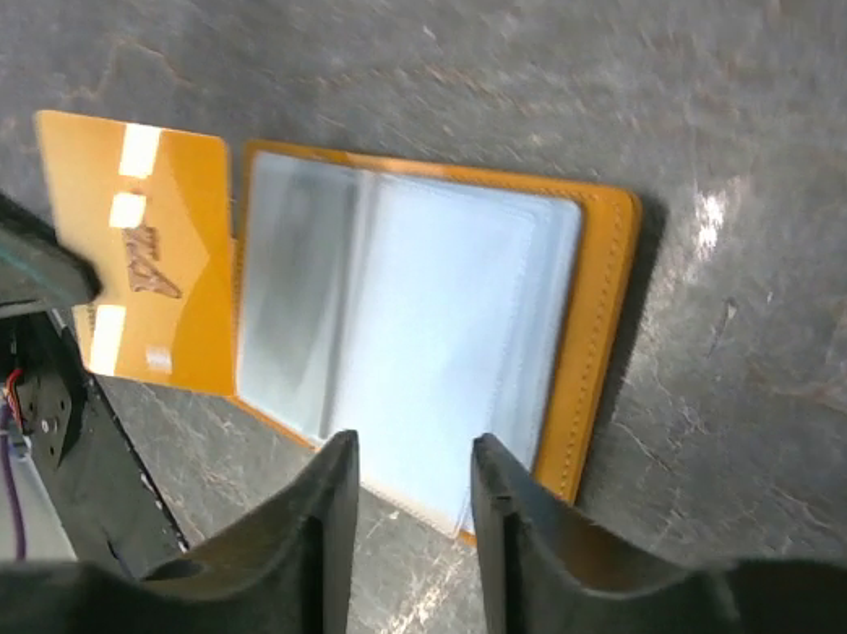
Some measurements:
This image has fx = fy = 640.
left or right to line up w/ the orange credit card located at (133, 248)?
Left
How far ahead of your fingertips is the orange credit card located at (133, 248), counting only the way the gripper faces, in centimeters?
6.7 centimeters
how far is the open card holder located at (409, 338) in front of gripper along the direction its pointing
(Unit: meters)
0.045 meters
